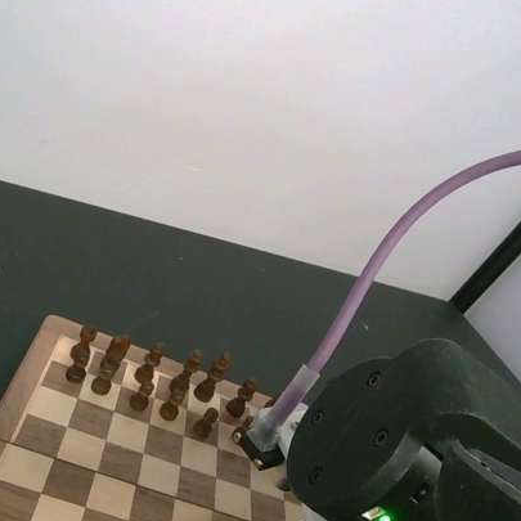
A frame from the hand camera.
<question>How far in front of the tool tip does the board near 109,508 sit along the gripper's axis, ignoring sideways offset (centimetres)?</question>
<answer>It's 17.5 centimetres.</answer>
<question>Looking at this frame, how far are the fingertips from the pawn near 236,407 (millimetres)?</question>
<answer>It measures 367 millimetres.</answer>
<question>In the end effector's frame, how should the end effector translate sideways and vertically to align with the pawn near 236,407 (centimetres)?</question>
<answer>You'd move 2.3 centimetres to the right and 21.2 centimetres down.</answer>
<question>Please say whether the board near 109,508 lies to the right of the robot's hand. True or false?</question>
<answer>false</answer>
